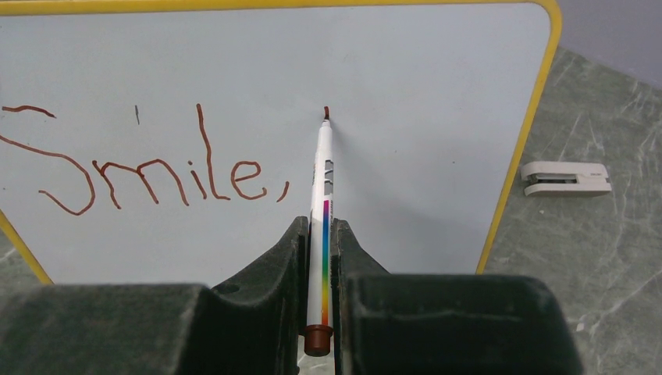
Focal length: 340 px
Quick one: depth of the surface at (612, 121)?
473 mm
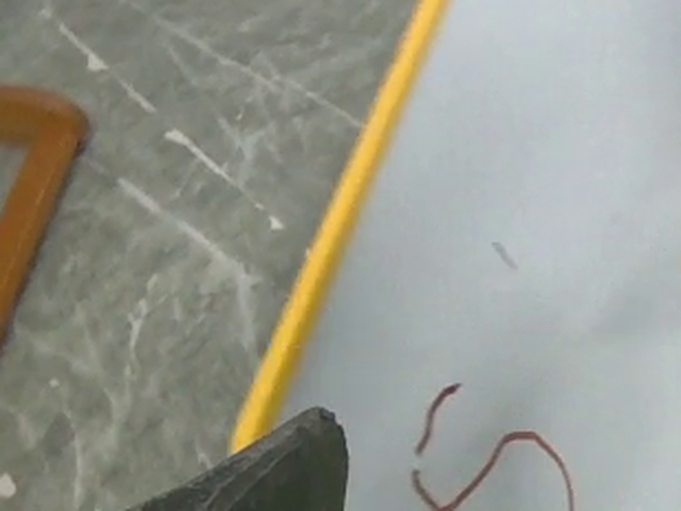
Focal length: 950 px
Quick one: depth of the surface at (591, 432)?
299 mm
